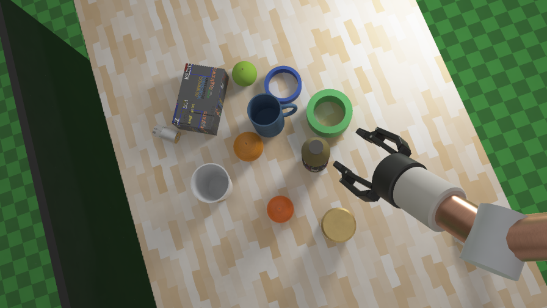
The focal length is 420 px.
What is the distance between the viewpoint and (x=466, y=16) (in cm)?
176.0

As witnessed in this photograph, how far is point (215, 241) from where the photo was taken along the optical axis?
1007mm

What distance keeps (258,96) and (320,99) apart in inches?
6.24

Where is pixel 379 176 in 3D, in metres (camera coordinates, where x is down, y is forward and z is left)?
(0.031, 0.586, -0.148)

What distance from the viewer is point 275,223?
100.2cm

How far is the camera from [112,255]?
117.0 cm

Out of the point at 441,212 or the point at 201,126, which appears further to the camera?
the point at 201,126

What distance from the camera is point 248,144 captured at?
97.4 cm

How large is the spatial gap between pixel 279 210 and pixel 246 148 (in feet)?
0.530

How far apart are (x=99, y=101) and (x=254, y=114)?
0.721 metres

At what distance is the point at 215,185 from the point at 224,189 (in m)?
0.025

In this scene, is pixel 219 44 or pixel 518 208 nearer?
pixel 219 44

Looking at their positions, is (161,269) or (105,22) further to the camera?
(105,22)

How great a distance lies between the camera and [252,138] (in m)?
0.980

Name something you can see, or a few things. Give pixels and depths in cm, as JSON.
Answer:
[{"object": "bottle", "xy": [315, 154], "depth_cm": 86.2}, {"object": "mug", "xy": [267, 113], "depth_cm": 104.8}, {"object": "can", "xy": [338, 225], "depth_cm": 88.2}, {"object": "box", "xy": [201, 99], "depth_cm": 101.1}]

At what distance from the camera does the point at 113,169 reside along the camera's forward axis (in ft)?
4.533

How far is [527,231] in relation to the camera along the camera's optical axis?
0.421 metres

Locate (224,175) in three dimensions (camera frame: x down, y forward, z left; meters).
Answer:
(0.051, 1.006, 0.118)
